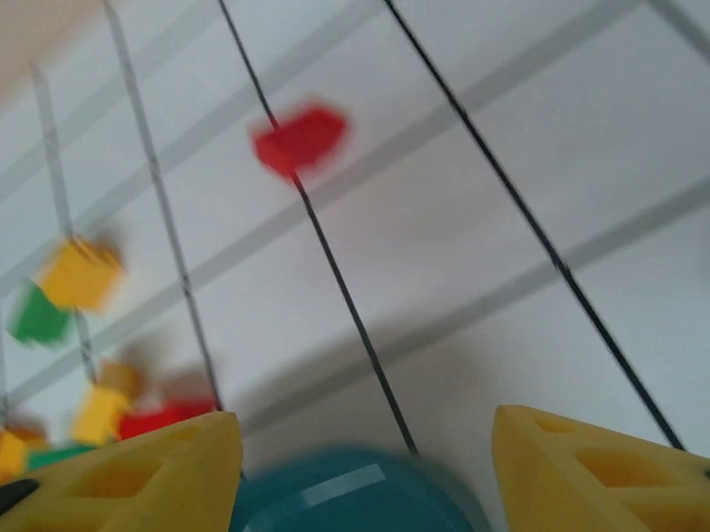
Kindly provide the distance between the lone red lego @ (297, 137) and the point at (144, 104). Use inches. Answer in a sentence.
I get 6.7 inches.
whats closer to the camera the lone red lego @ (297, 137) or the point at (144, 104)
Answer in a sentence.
The lone red lego @ (297, 137) is closer.
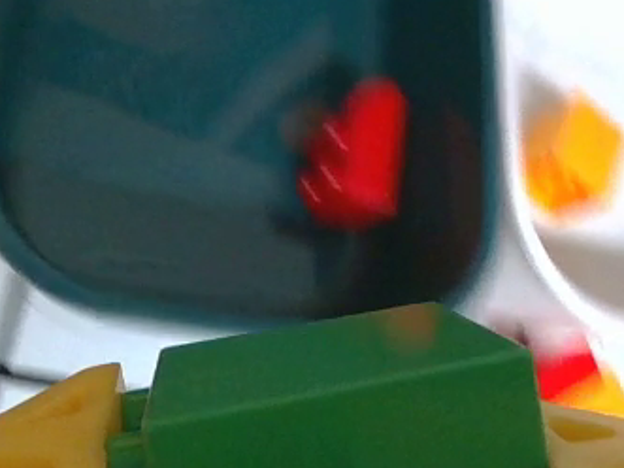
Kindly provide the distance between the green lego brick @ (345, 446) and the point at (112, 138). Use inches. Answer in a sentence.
I get 8.4 inches.
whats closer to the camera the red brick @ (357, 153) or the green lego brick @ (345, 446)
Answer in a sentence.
The green lego brick is closer.
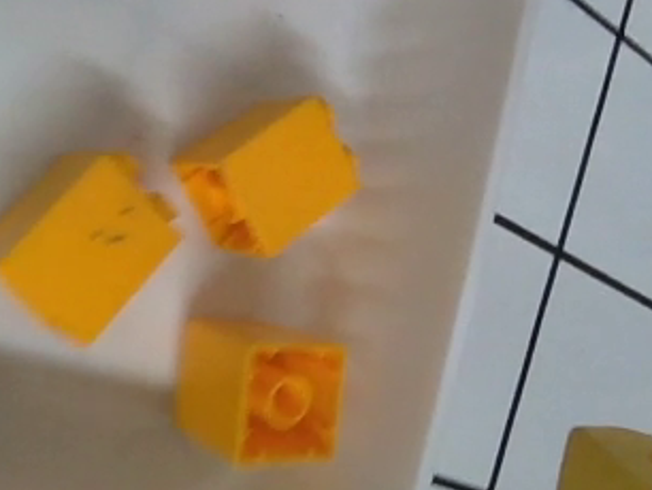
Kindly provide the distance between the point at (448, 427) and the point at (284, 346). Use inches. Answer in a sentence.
I get 4.8 inches.
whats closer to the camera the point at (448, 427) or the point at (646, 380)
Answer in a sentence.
The point at (448, 427) is closer.
